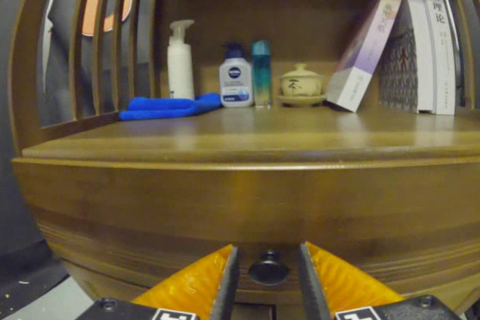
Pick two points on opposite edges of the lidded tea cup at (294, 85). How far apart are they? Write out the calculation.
True size ≈ 7.3 cm
Endpoints: (279, 85), (323, 85)
Size in the image = 323 - 279 = 44 px
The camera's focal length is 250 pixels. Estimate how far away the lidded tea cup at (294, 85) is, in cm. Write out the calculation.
Distance from the camera = focal length · true size / size in the image = 250 · 7.3 / 44 = 41.5 cm
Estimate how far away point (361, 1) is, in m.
0.404
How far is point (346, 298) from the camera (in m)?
0.080
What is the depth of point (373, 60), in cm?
29.1
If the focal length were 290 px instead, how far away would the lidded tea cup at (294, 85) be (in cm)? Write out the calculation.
Distance from the camera = focal length · true size / size in the image = 290 · 7.3 / 44 = 48.1 cm
